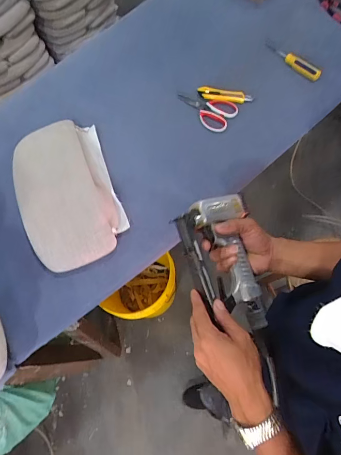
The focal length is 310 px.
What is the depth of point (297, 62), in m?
0.891
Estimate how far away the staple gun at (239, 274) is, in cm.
47.7
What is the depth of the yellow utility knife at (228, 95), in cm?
89.6
